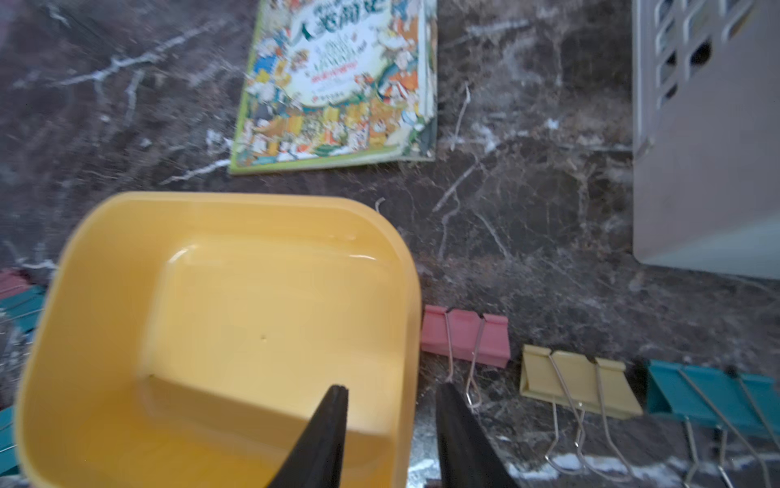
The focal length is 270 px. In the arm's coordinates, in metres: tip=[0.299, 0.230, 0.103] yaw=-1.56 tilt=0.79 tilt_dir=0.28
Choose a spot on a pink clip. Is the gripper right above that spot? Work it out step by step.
Pink clip: pixel (464, 338)
Where the gripper would land: (404, 386)
Gap right in the picture: about 0.027 m
Gap up in the picture: about 0.020 m
Picture right, in the arm's axes = (cos(yaw), sin(yaw)) = (cos(-1.56), sin(-1.56)) = (0.011, -1.000)
Picture up, in the arm's axes = (-sin(yaw), cos(yaw)) = (1.000, 0.011)
Move = gap right * picture right + gap up * picture up = 0.027 * (0.011, -1.000) + 0.020 * (1.000, 0.011) = (0.020, -0.027) m
Target = tip + move = (0.299, 0.230) + (0.020, -0.027) = (0.319, 0.203) m
Length of the move = sqrt(0.020^2 + (-0.027)^2) = 0.034 m
Lined up (within 0.02 m)? 0.034 >= 0.02, so no
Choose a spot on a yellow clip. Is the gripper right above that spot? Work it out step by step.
Yellow clip: pixel (577, 389)
Where the gripper would land: (404, 386)
Gap right in the picture: about 0.082 m
Gap up in the picture: about -0.004 m
Picture right, in the arm's axes = (cos(yaw), sin(yaw)) = (cos(-1.56), sin(-1.56)) = (0.011, -1.000)
Picture up, in the arm's axes = (-sin(yaw), cos(yaw)) = (1.000, 0.011)
Move = gap right * picture right + gap up * picture up = 0.082 * (0.011, -1.000) + (-0.004) * (1.000, 0.011) = (-0.003, -0.082) m
Target = tip + move = (0.299, 0.230) + (-0.003, -0.082) = (0.296, 0.148) m
Length of the move = sqrt((-0.003)^2 + (-0.082)^2) = 0.082 m
Lined up (within 0.02 m)? 0.082 >= 0.02, so no
